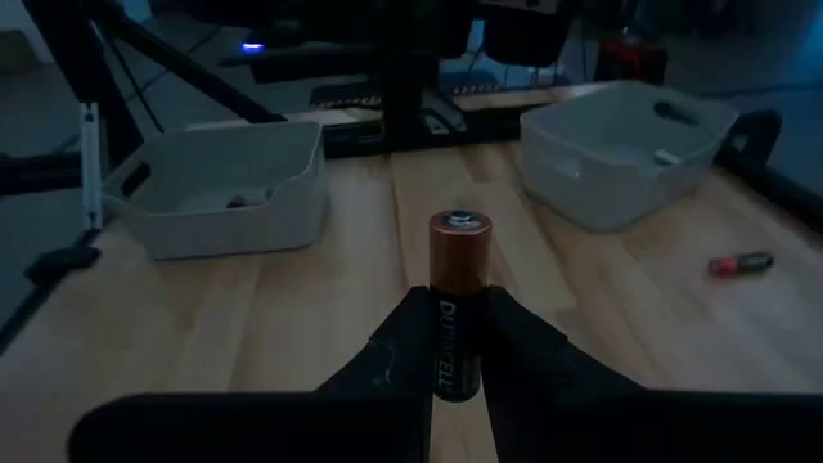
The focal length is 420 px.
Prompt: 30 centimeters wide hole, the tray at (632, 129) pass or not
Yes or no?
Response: Yes

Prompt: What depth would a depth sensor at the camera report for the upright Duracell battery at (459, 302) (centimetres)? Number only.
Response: 9.4

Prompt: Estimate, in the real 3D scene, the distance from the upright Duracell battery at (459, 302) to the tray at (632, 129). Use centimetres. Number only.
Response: 52.2

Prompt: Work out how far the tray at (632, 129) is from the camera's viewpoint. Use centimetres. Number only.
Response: 52.1

